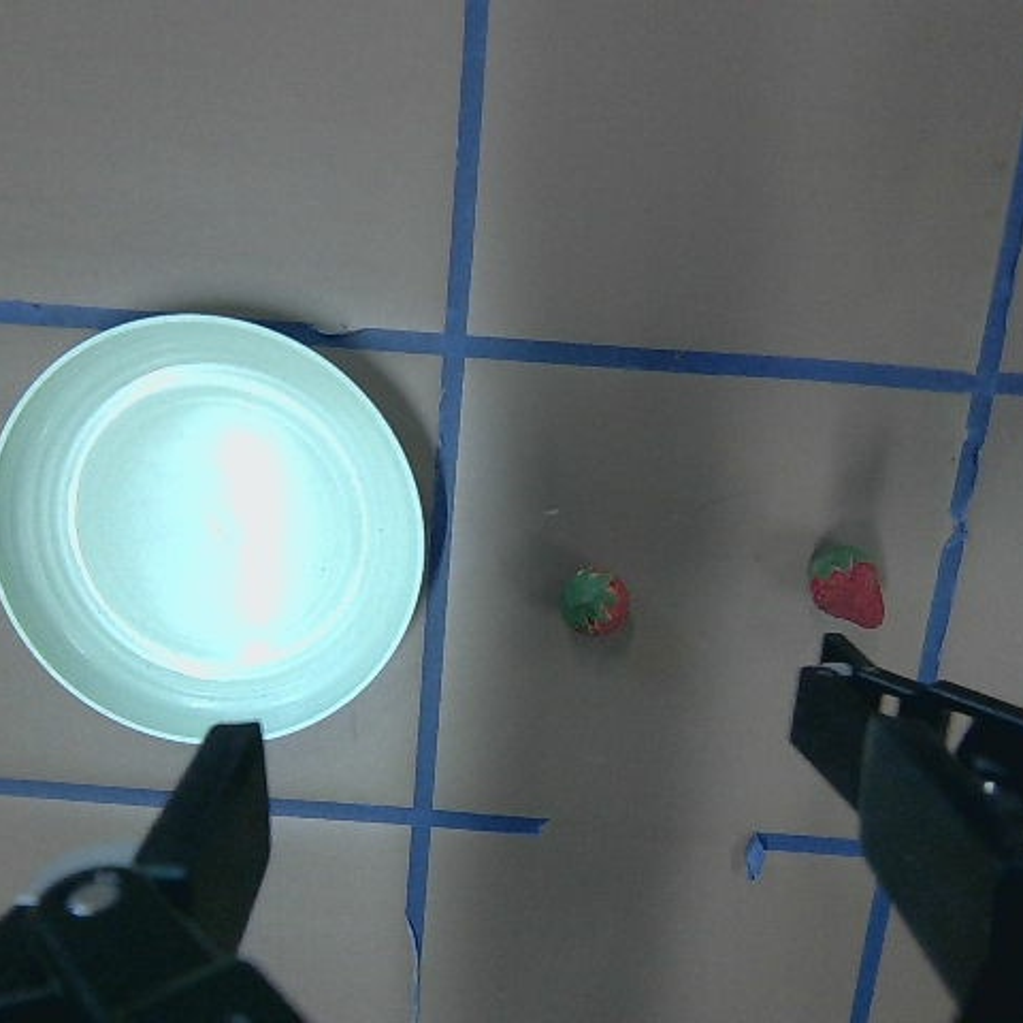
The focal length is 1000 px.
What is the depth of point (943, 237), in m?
0.430
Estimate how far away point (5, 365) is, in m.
0.450
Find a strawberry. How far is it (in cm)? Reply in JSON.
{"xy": [845, 585], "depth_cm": 43.8}
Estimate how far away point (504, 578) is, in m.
0.470
